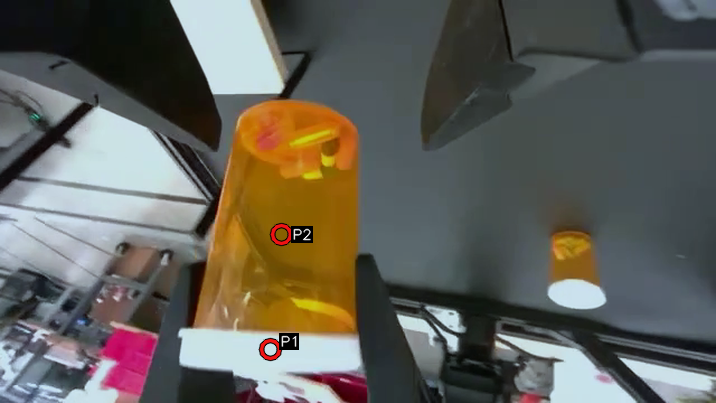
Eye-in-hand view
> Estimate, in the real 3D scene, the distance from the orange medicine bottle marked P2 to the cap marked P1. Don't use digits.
Twenty-five millimetres
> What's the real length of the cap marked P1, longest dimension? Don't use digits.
Forty millimetres
